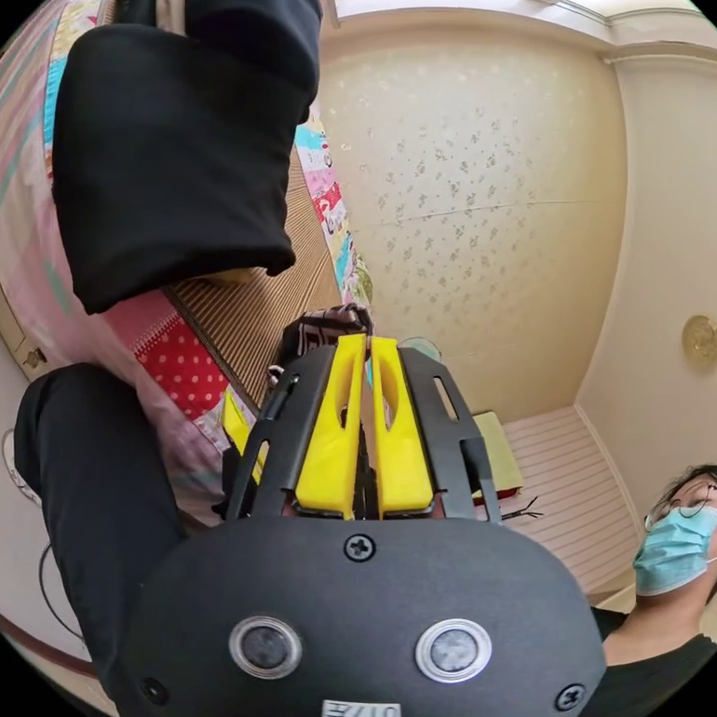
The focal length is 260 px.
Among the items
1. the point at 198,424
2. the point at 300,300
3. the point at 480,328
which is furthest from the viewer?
the point at 480,328

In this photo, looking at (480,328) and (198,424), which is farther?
(480,328)

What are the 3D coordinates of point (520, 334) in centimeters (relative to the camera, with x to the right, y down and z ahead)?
(170.9, -23.4, 245.2)

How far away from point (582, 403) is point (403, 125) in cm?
408.9

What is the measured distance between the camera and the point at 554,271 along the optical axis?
78.26 inches

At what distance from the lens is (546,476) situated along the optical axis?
2.597 metres

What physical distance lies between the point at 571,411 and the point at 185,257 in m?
4.487

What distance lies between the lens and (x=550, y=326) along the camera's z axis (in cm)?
236.1

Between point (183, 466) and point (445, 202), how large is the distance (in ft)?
7.153

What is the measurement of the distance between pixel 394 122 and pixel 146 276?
206.0cm

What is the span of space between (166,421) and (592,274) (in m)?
3.278

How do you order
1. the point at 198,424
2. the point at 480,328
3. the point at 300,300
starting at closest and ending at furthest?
the point at 198,424 < the point at 300,300 < the point at 480,328

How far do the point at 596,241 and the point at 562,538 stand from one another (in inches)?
126.83

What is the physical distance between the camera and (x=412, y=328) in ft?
7.998

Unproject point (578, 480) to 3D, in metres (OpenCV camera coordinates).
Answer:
(2.742, 1.602, 2.385)

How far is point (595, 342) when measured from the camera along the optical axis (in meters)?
2.458

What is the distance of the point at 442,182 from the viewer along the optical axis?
1.651 m

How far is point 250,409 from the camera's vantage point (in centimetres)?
43.4

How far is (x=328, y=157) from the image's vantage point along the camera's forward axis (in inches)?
58.96

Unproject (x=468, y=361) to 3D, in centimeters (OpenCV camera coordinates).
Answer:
(118.9, 4.4, 267.9)

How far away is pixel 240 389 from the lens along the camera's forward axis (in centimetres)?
41.7

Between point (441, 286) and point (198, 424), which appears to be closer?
point (198, 424)

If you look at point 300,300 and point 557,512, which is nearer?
point 300,300
